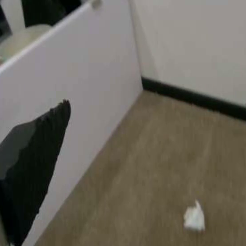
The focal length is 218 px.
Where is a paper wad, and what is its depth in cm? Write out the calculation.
Pixel: (194, 218)
Endpoints: (183, 215), (204, 215)
Size in the image = 204 - 183 = 21 px
Physical size ≈ 6.0 cm
Distance = focal length · physical size / size in the image = 218 · 6.0 / 21 = 62.3 cm
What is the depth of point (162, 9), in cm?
79.6
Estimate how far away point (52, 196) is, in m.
0.689
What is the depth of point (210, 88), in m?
0.845
